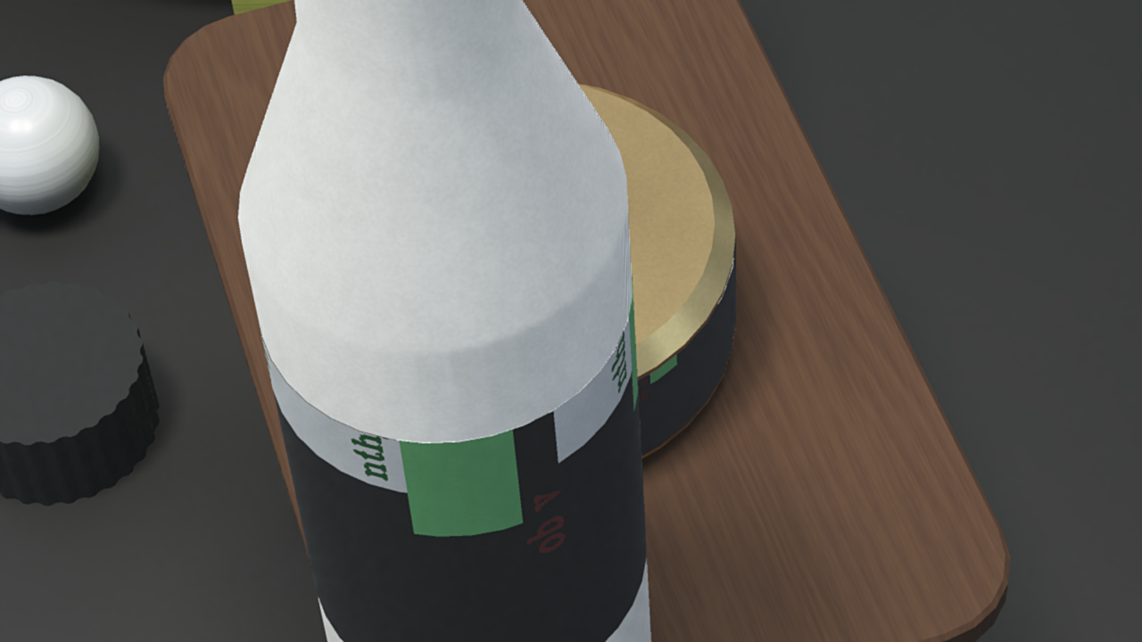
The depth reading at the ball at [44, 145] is 83.3 centimeters.
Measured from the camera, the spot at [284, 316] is 44.7 centimeters away.
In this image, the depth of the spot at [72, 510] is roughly 79.6 centimeters.
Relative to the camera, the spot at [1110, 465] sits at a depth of 78.8 centimeters.
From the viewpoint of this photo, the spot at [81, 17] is 91.0 centimeters away.
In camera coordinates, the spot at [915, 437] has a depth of 59.3 centimeters.
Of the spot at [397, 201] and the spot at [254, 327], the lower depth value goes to the spot at [397, 201].
